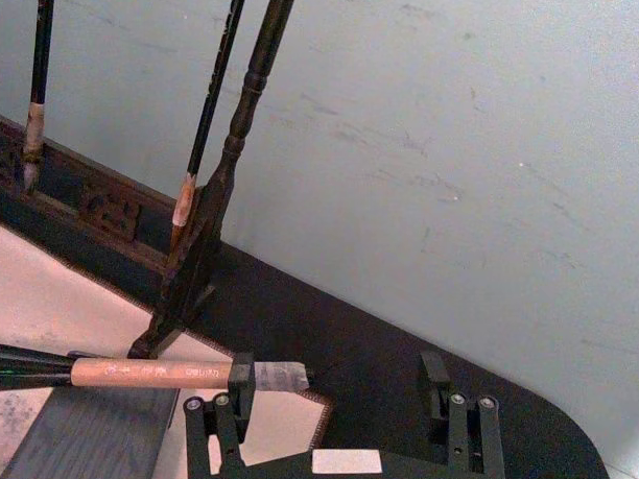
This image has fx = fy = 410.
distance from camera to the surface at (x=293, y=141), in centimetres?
41.7 centimetres
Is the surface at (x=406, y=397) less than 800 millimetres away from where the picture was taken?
yes
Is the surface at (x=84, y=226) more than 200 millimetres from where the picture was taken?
yes
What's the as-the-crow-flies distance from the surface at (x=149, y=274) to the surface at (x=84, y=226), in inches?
2.9 inches
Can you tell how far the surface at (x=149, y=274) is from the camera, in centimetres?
36.4 centimetres
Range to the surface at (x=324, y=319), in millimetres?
414 millimetres
